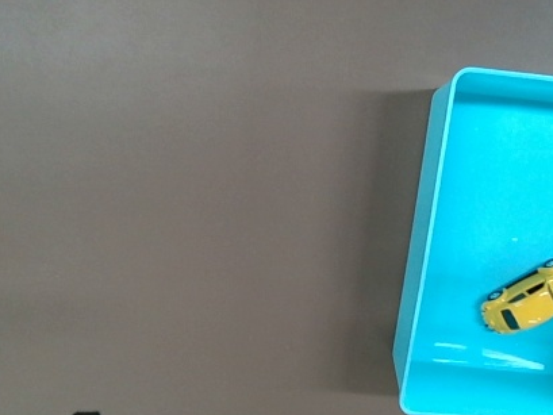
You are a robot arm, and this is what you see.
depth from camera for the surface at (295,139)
54.5 cm, roughly.
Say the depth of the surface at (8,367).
Roughly 59.8 cm from the viewpoint.
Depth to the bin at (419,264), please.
45.6 cm, roughly.
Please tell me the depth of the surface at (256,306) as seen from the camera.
Somewhere near 57.4 cm.
